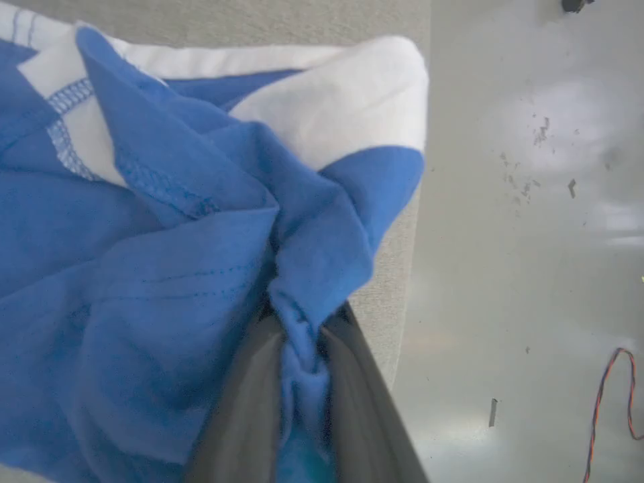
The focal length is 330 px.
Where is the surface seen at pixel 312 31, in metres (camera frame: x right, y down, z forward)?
(-0.006, -0.123, 0.191)

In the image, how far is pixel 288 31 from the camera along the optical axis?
0.180 metres

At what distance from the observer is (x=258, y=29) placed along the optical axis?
0.559 feet

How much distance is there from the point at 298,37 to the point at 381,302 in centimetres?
18.9

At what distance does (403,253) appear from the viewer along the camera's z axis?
26.8 centimetres

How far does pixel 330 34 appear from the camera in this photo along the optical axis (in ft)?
0.649

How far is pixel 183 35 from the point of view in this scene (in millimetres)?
149

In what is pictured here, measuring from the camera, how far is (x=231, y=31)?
162mm

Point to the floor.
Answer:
(531,267)

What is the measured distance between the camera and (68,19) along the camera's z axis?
124mm

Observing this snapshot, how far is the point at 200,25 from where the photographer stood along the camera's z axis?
15.3 centimetres

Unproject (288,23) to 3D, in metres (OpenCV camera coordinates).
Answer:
(-0.019, -0.121, 0.180)
